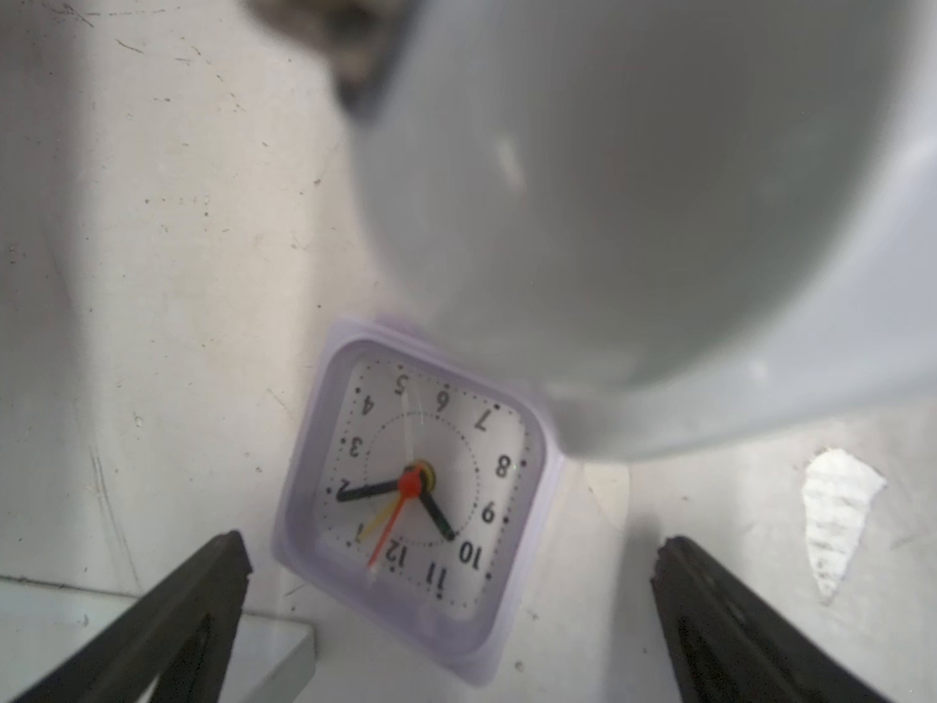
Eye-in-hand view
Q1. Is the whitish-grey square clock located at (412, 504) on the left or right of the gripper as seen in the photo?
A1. Left.

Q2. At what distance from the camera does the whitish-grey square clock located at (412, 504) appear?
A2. Approx. 4 inches.

